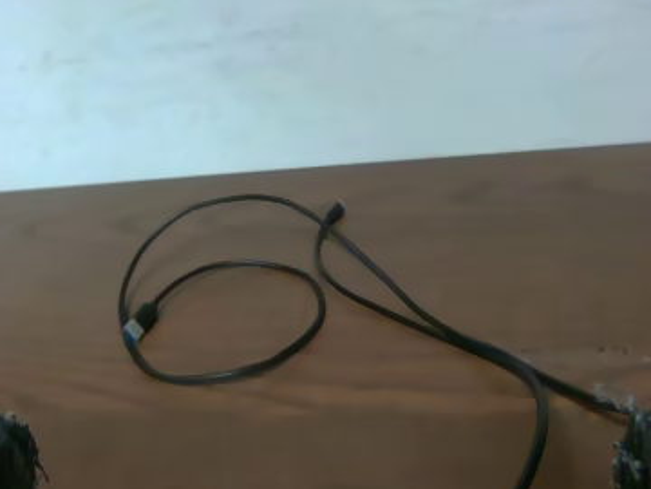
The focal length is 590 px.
Could you estimate how much farther the spot at pixel [163, 196] is from the camera than the spot at pixel [510, 187]? Roughly is fine. Don't use digits. -> four inches
Find which of the spot at pixel [49, 410] and the spot at pixel [561, 250] lies farther from the camera. -> the spot at pixel [561, 250]
Quick one: depth of the spot at pixel [93, 203]? Roughly is fine. Don't use digits. -> twenty-five inches
Estimate the true distance between the spot at pixel [510, 187] and the spot at pixel [561, 250]. Roughly is fine. Don't use digits. -> four inches
